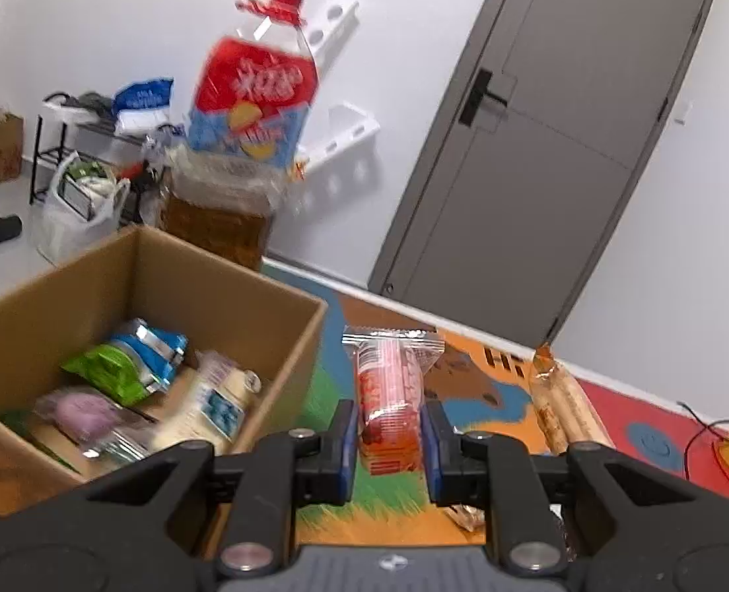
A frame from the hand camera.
Question: Is the red-and-white packet at (x=391, y=396) less than 0.074 m away from where the picture was taken?
Answer: nope

Question: Using depth, how far is the open cardboard box at (x=278, y=330) from the red-and-white packet at (x=391, y=396) (meters)?
Answer: 0.19 m

Question: The open cardboard box at (x=278, y=330) or the surface at (x=677, y=165): which one is farther away from the camera?
Answer: the surface at (x=677, y=165)

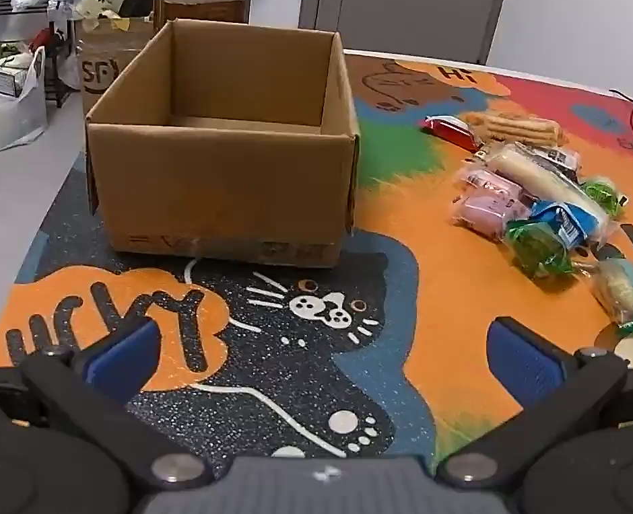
Question: Is the cartoon-printed table mat at (x=303, y=358) less than 0.4 m away from where the picture was taken?
Answer: yep

Question: Using depth, how far is the surface at (x=269, y=398) from the cartoon-printed table mat at (x=303, y=358) (meters)?
Answer: 0.03 m

Question: The surface at (x=310, y=273) or the surface at (x=362, y=379): which one is farther away from the camera?
Answer: the surface at (x=310, y=273)

